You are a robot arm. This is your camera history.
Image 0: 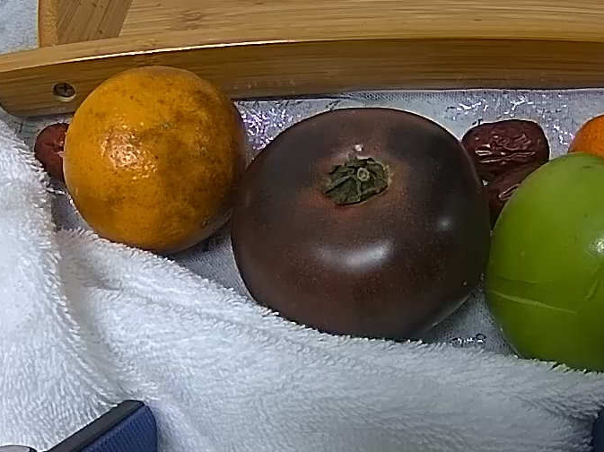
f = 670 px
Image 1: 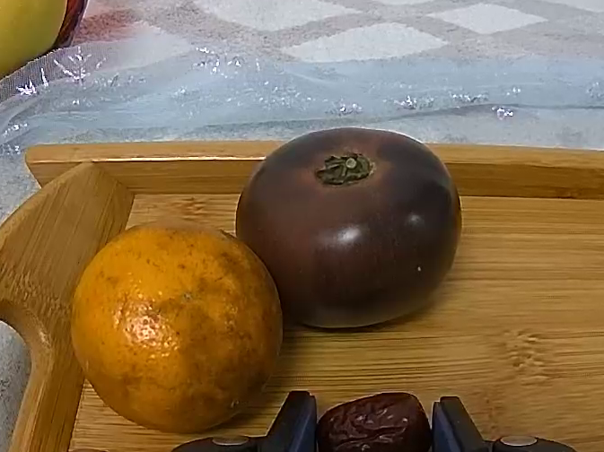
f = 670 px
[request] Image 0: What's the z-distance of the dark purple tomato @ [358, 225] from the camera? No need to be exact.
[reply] 153 millimeters
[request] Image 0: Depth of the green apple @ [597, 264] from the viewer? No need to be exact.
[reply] 144 millimeters
